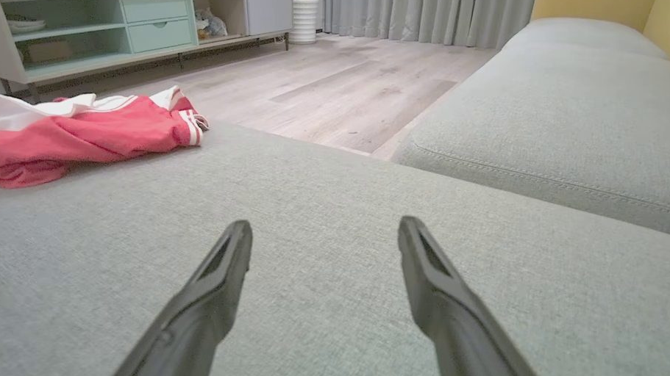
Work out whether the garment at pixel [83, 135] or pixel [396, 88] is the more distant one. Pixel [396, 88]
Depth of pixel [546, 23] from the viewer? 192.5 cm
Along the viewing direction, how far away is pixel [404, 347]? 18.3 cm
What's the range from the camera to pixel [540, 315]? 20.4 cm
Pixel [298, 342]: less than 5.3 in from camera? No
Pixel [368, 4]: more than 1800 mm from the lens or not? Yes
